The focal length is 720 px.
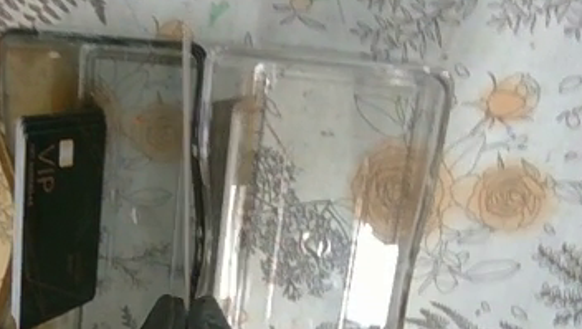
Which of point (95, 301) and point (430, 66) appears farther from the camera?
point (95, 301)

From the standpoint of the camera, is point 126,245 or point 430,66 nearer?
point 430,66

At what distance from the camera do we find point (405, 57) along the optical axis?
0.30m

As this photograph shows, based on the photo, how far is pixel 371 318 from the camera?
1.038ft

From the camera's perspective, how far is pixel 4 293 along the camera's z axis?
11.55 inches

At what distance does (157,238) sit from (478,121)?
0.15 metres

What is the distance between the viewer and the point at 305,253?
0.32 meters

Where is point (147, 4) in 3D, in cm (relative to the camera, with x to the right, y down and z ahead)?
(-6.3, -7.0, 31.2)

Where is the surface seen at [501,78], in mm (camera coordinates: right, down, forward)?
(80, -33, 295)

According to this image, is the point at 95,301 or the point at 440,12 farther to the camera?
the point at 95,301

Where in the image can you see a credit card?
[190,149]

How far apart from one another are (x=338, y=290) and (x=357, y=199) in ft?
0.14

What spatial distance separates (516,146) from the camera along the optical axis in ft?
0.98

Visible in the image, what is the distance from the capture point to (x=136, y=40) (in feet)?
1.03

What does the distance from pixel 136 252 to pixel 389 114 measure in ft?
0.43

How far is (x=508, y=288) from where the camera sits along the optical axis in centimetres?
30.6

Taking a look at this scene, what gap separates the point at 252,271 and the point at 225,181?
0.141 feet

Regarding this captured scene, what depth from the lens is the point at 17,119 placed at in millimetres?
271
